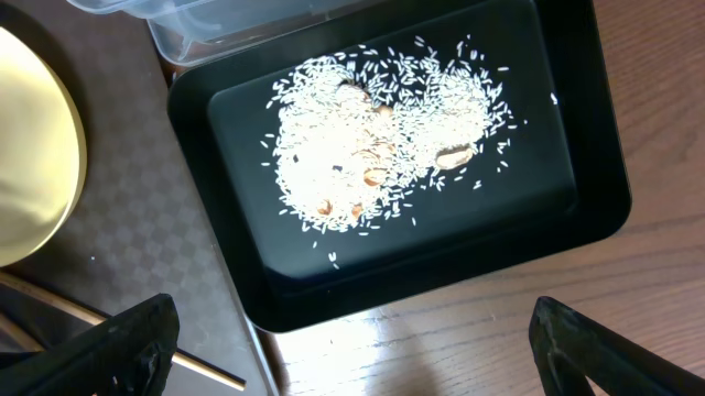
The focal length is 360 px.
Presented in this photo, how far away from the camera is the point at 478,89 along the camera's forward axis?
258mm

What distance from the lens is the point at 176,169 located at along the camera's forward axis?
0.886 feet

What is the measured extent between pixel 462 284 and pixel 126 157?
279 mm

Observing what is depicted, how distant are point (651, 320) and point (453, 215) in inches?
7.46

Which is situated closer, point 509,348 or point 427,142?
point 427,142

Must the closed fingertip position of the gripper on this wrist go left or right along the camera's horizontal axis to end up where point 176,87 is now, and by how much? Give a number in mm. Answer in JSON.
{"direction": "left", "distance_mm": 109}

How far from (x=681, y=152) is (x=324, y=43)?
278 millimetres

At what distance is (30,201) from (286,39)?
237mm

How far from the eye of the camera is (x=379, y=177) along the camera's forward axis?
0.27 meters

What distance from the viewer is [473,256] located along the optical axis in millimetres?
267

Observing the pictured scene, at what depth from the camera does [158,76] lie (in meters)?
0.26

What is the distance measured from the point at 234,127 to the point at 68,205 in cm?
13.6

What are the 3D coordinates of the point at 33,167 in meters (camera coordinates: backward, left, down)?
(-0.269, 0.240, -0.022)

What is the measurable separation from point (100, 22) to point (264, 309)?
0.24 meters

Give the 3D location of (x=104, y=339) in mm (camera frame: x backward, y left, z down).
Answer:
(-69, 48, 28)

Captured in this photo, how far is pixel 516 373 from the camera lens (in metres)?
0.30

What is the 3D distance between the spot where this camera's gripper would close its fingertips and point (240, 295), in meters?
0.17

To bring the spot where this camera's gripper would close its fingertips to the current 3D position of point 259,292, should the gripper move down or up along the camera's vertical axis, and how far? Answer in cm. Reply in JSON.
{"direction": "down", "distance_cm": 3.8}

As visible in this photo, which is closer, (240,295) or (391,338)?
(240,295)

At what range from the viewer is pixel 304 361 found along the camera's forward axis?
0.30 metres

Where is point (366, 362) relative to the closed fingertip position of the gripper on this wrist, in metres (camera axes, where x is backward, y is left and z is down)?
(-0.204, -0.015, 0.105)

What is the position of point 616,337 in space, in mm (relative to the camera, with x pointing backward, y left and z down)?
(-70, -53, 28)

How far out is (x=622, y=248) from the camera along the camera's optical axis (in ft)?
0.92

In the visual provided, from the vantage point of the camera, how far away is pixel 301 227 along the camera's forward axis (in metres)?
0.28

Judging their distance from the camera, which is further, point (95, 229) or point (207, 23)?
point (95, 229)
